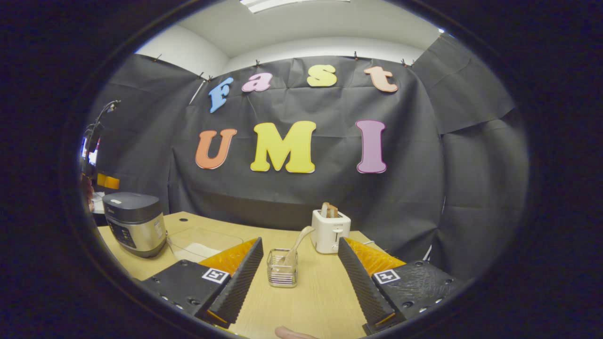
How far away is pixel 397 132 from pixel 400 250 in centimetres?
73.7

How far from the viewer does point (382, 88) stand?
2.327ft

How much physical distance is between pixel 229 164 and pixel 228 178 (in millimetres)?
98

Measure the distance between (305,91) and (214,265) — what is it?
3.303ft

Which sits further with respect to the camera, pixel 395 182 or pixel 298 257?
pixel 395 182

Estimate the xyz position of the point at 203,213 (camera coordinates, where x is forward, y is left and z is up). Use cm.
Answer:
(81.3, 66.2, -29.9)

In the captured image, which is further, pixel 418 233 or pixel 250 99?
pixel 250 99

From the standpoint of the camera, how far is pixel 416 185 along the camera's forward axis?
0.628 m

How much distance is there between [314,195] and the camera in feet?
2.443

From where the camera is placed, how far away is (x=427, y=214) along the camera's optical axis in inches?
22.60

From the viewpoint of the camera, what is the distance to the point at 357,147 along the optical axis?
70.6 centimetres

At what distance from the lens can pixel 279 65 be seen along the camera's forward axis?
0.894 metres

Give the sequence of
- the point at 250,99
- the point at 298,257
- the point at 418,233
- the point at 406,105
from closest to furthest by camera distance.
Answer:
the point at 298,257, the point at 418,233, the point at 406,105, the point at 250,99

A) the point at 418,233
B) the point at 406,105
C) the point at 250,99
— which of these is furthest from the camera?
the point at 250,99

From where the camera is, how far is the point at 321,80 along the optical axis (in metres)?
0.815

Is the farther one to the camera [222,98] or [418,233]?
[222,98]

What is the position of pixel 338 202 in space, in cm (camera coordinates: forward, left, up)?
(73.4, -18.0, -16.4)

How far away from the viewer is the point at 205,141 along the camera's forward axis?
2.763 feet

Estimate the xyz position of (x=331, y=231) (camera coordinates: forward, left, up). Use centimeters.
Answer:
(50.2, -10.2, -23.5)

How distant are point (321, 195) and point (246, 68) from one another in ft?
4.512

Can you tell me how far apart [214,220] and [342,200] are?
0.776m

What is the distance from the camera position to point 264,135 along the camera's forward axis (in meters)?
0.818

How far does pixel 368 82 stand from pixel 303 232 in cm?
102.1
